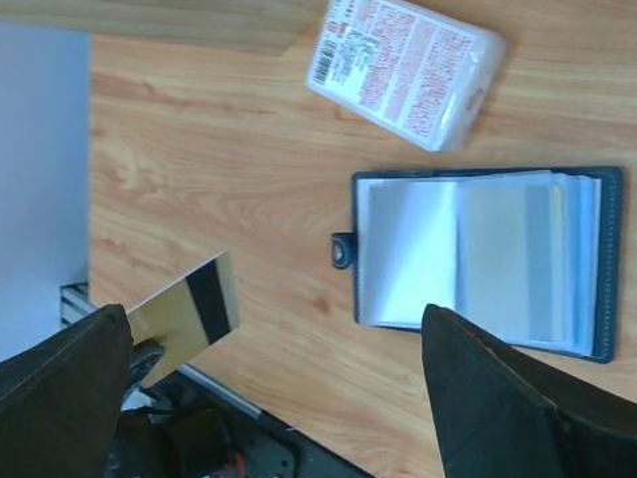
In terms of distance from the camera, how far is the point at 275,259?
0.464 metres

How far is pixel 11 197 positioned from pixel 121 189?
14.0 centimetres

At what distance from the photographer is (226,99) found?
1.558 feet

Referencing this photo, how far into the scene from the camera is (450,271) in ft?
1.159

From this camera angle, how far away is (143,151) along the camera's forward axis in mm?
558

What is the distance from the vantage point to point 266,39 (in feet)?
1.324

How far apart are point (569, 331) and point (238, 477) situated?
0.334 meters

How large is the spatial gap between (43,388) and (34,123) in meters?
0.613

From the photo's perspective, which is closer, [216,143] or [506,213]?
[506,213]

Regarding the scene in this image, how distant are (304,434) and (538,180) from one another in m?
0.276

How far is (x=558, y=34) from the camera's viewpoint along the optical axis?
31.0 cm

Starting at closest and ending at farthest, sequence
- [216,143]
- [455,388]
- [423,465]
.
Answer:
1. [455,388]
2. [423,465]
3. [216,143]

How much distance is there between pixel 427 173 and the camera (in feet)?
1.163

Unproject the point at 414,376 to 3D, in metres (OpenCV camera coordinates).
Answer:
(0.064, 0.094, 0.393)

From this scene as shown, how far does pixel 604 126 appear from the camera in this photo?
0.303m

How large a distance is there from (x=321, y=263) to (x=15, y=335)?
0.451 metres

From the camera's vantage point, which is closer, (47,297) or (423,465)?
(423,465)

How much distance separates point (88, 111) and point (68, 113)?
26 mm

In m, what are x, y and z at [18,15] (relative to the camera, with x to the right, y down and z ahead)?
(-0.151, -0.112, 0.279)

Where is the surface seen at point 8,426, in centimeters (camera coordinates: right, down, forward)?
(-4.5, 2.8, 8.0)

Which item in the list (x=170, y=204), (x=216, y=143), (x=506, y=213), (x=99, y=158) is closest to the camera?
(x=506, y=213)

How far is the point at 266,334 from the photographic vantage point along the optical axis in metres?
0.479
